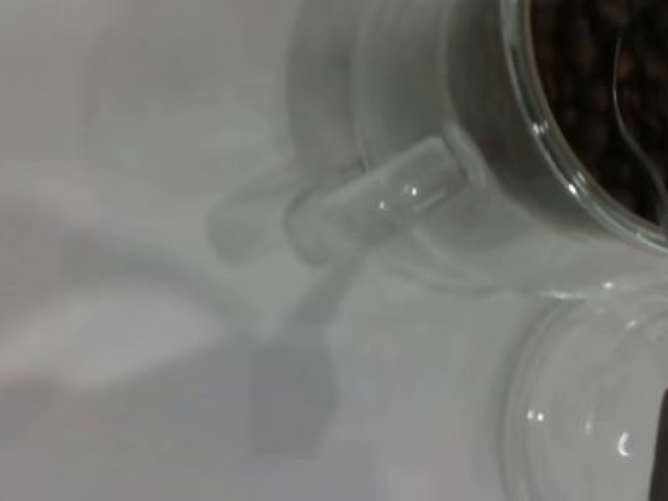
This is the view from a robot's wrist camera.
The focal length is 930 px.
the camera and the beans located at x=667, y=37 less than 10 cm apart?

no

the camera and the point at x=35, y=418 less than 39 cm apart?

yes

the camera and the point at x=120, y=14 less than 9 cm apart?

no

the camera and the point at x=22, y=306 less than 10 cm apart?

no

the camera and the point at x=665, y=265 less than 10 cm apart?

no

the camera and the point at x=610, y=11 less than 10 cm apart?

no

